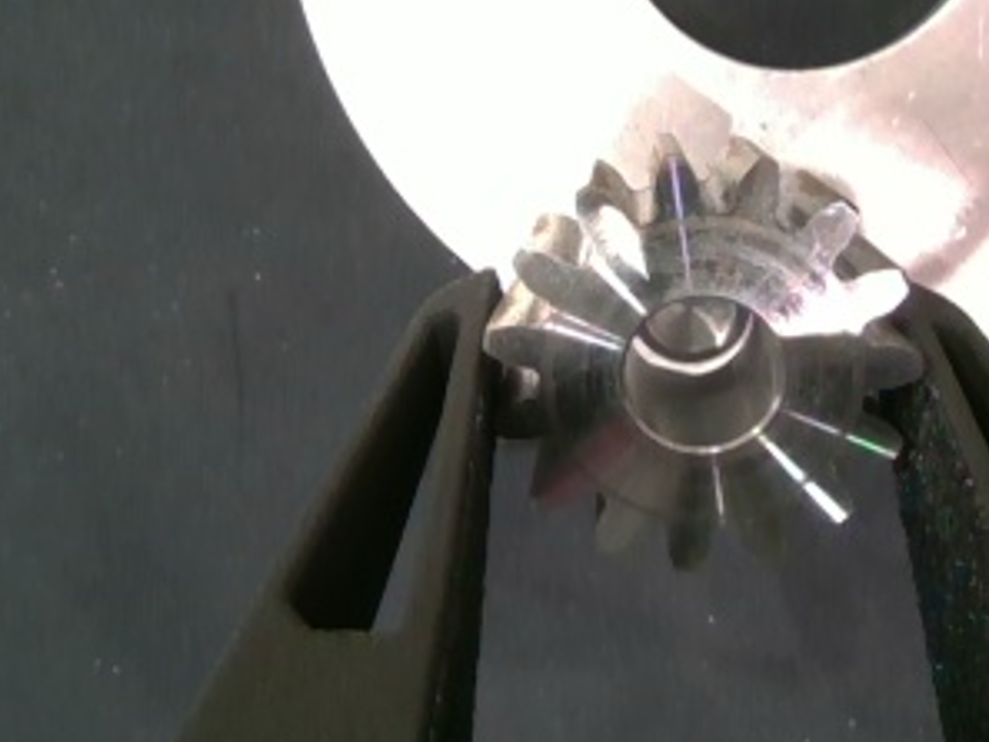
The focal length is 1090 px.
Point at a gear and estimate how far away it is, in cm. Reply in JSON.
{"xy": [687, 334], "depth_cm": 10.4}
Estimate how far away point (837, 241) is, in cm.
10.7
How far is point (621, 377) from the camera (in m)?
0.105
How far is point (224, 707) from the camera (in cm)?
7.1
